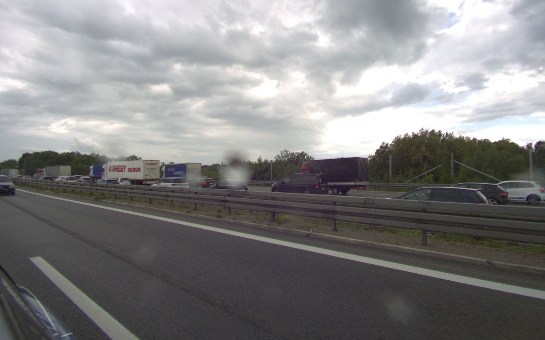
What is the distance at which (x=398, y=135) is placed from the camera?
68021 mm

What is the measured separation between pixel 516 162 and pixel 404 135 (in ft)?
80.4

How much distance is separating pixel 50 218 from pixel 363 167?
68.4 ft

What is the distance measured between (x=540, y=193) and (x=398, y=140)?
172 ft

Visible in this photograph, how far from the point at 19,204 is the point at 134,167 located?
3023 centimetres

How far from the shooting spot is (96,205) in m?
13.7

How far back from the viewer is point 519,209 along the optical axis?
4.59 metres

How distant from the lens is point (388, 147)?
62338mm

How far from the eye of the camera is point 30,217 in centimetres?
972

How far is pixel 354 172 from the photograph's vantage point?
24.0m

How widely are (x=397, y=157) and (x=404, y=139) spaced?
20.6ft

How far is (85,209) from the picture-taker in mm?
11907

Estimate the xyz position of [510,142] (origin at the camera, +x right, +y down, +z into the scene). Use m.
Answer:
(57.70, -6.25, 67.40)

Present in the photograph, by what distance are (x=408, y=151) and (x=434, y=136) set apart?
6.62 metres

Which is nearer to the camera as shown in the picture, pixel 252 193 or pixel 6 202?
pixel 252 193

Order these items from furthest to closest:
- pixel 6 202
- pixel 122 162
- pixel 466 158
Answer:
1. pixel 122 162
2. pixel 466 158
3. pixel 6 202

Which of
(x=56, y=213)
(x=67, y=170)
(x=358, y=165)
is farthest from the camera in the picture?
(x=67, y=170)

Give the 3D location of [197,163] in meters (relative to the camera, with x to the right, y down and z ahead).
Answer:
(-10.61, -0.87, 42.77)

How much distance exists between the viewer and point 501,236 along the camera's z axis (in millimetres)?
4537

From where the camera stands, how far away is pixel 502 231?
4549 mm

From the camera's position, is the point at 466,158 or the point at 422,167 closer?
the point at 466,158

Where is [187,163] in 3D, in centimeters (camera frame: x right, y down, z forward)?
(-1198, -86, 4187)

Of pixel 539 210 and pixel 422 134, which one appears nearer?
pixel 539 210
